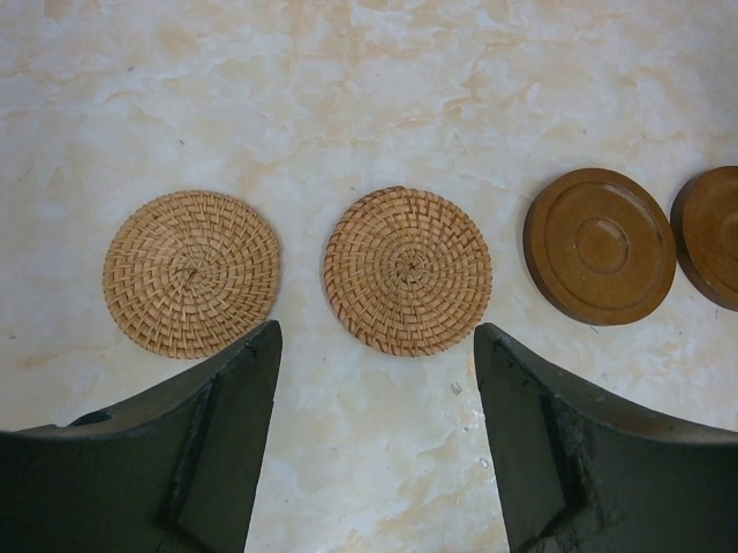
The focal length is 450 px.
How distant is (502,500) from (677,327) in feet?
0.863

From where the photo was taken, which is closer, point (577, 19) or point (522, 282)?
point (522, 282)

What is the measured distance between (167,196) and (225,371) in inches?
7.90

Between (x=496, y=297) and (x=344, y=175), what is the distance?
0.416 feet

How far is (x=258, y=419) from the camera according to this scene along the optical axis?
12.3 cm

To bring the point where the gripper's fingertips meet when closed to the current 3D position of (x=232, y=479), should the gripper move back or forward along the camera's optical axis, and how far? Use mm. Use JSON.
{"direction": "back", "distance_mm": 48}

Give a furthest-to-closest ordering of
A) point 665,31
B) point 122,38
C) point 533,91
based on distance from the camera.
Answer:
point 665,31 → point 533,91 → point 122,38

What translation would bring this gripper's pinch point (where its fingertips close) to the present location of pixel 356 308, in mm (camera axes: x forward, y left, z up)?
(123, 12, 0)

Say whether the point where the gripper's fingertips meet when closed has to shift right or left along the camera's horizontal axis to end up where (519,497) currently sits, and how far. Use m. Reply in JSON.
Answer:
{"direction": "right", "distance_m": 0.032}

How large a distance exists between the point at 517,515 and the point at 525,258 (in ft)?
0.720

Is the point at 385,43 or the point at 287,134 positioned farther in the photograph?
the point at 385,43

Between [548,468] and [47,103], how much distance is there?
32.7 centimetres

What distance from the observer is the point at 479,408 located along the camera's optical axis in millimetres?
278

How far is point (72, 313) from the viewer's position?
0.817 ft

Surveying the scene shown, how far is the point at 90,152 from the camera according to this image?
10.53 inches

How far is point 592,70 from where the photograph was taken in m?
0.342

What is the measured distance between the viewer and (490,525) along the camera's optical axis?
265mm

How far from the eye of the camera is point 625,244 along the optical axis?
30.9 centimetres

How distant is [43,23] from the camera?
27.8cm

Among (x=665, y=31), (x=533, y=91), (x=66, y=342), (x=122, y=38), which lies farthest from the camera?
(x=665, y=31)

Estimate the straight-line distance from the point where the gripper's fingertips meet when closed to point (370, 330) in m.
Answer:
0.123

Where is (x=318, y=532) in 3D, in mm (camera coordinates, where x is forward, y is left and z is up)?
(249, 31, -143)

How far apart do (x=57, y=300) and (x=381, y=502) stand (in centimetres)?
21.6

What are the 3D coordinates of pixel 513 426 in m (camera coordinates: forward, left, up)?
(0.106, -0.033, -0.035)

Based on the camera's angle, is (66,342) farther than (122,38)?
No

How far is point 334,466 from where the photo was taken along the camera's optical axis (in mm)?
257

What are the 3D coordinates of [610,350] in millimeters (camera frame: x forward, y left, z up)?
(300, -158, -49)
